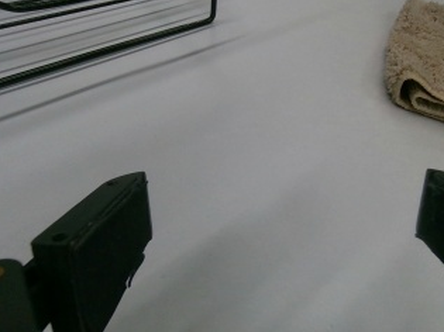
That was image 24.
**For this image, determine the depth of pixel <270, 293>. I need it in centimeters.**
12.8

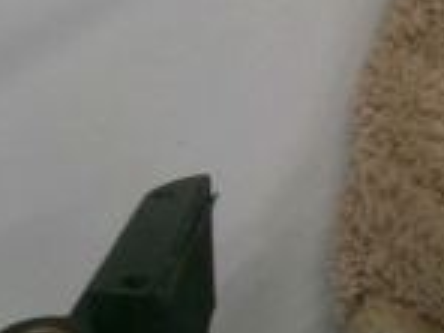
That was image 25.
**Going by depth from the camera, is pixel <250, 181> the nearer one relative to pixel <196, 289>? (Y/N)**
N

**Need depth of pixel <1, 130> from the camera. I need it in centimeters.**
15.2

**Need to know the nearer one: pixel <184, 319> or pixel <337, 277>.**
pixel <184, 319>

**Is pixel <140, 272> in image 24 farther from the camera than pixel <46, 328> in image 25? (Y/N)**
Y

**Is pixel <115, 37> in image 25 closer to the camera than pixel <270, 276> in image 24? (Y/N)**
N

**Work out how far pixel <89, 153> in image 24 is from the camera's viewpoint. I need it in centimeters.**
16.6

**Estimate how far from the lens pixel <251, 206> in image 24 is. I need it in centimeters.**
15.1

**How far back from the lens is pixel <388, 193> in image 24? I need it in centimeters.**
15.7

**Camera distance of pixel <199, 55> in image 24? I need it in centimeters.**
21.6

